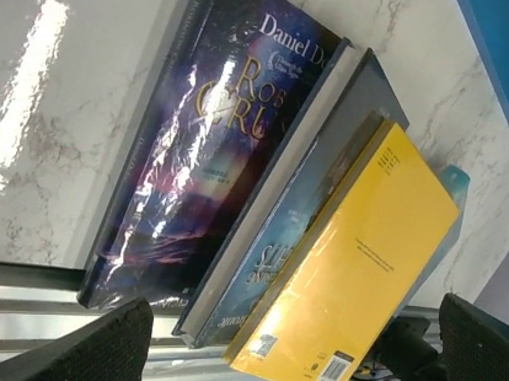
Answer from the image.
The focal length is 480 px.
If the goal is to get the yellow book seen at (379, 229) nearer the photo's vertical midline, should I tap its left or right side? right
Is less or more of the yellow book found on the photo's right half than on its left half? more
